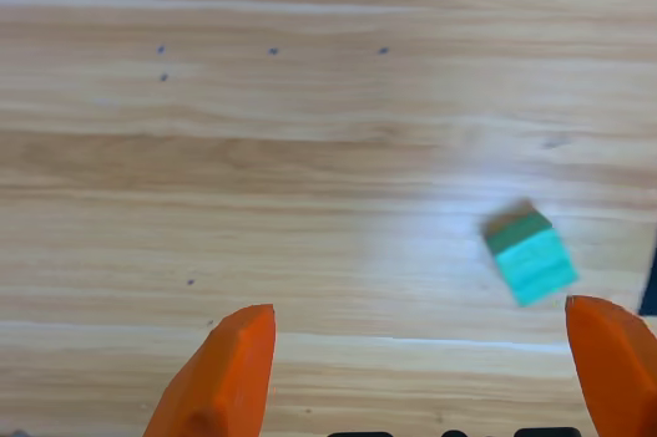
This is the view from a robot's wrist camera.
With the camera turning rightward, would whatever is at the centre of the current view leave the shot later or earlier than the teal-green cube at column 530, row 253?
a: earlier b: later
a
If you counted objects on each side of the photo's vertical midline, which side's count, left or right, would include the teal-green cube at column 530, row 253?
a: right b: left
a
